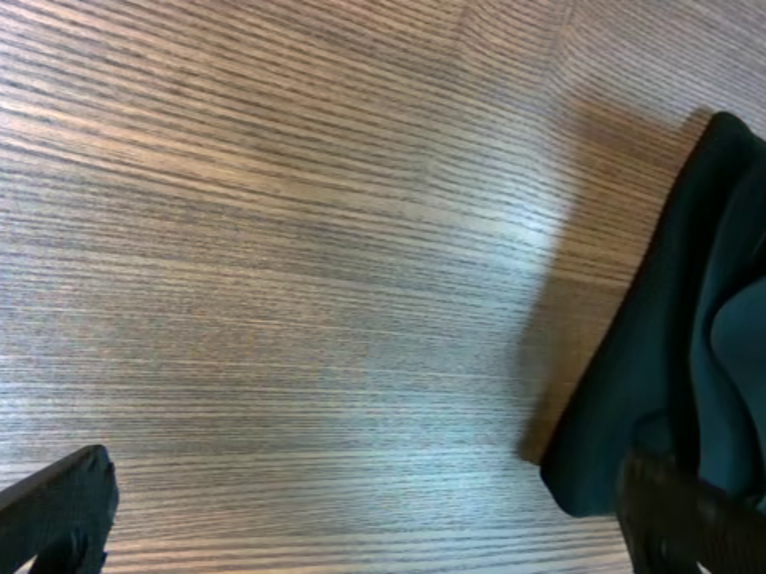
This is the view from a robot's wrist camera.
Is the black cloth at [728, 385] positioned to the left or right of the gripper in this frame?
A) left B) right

B

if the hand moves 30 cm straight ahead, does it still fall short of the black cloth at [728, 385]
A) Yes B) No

B

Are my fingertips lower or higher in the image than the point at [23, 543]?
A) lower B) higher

B

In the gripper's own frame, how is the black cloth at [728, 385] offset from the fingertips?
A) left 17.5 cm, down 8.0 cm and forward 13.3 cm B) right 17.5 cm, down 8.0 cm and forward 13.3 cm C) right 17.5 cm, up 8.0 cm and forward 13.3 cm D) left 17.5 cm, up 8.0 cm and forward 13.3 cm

B

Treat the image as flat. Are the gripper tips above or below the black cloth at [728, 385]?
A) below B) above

A

